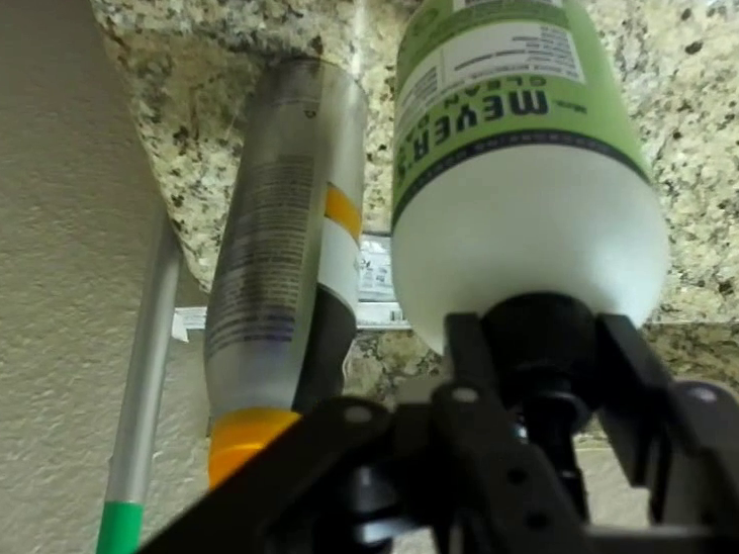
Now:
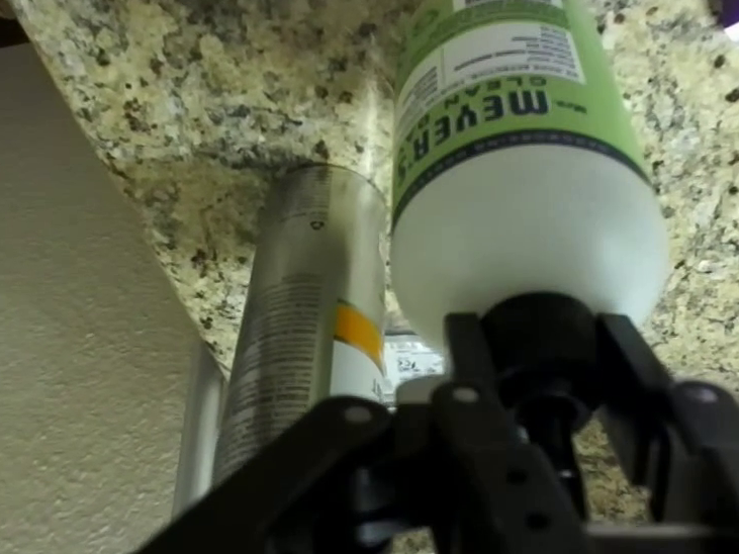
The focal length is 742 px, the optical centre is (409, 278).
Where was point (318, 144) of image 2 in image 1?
[315, 38]
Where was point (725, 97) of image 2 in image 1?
[685, 48]
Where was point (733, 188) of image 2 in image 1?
[677, 133]
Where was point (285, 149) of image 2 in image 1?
[283, 39]
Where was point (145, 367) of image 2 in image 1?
[92, 245]
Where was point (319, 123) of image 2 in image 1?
[319, 18]
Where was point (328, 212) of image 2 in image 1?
[319, 104]
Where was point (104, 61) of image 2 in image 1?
out of view
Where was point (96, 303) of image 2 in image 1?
[42, 178]
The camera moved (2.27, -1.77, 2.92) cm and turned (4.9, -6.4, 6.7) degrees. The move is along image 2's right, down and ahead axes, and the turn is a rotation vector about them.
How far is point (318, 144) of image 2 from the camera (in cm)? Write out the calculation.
In image 1: (315, 38)
Lens distortion: small
With the camera's turn undone = (315, 38) rotated by (-4.9, 6.4, -6.7) degrees = (377, 116)
Shift in x = 377 - 318 = 59 px
Pixels from centre = 377 - 409 = -32 px
Depth = (focal length * move right - pixels from centre * move ahead) / shift = (742 * 2.27 - (-32) * 2.92) / 59 = (1684.34 - (-93.44)) / 59 = 1777.78 / 59 = 30.1 cm
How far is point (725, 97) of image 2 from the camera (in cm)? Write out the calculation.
In image 1: (685, 48)
Lens distortion: small
With the camera's turn undone = (685, 48) rotated by (-4.9, 6.4, -6.7) degrees = (749, 71)
Shift in y = 71 - 97 = -26 px
Pixels from centre = 71 - 278 = -207 px
Depth = (focal length * move down - pixels from centre * move ahead) / shift = (742 * (-1.77) - (-207) * 2.92) / (-26) = (-1313.34 - (-604.44)) / (-26) = -708.9 / (-26) = 27.3 cm
